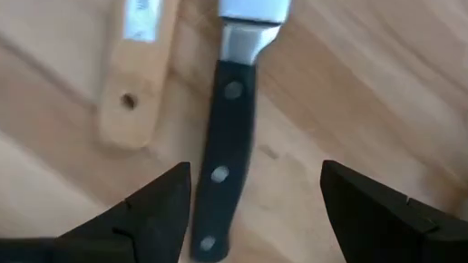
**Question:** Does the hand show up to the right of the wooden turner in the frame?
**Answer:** Yes.

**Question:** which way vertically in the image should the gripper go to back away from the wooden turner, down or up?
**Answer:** down

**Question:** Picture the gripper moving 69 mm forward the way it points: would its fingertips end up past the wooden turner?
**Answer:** Yes.

